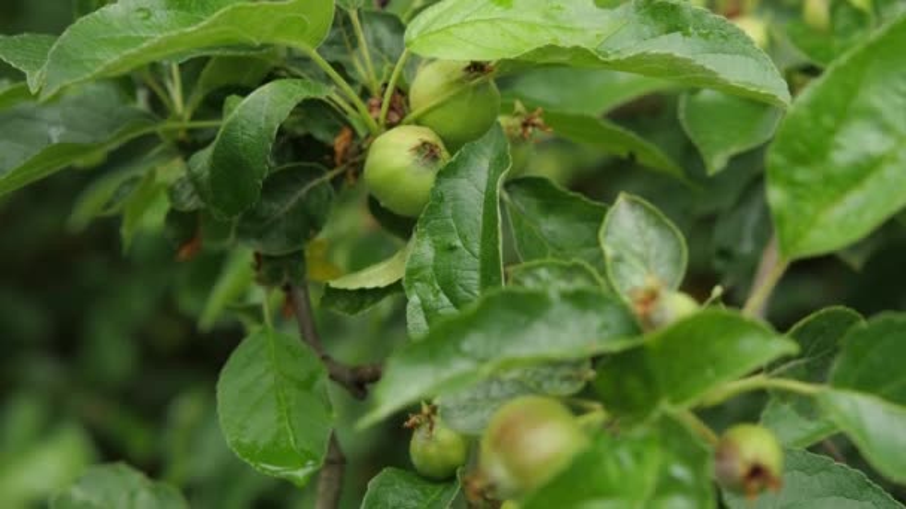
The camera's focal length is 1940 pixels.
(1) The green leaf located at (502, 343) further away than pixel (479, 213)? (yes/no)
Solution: No
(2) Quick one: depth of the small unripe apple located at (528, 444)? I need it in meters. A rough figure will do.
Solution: 0.40
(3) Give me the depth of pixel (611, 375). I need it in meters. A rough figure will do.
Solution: 0.43
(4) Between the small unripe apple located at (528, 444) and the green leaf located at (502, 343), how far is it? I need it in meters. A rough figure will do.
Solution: 0.02
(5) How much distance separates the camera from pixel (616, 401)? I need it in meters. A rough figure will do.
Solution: 0.43
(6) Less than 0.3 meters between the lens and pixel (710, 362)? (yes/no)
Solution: No
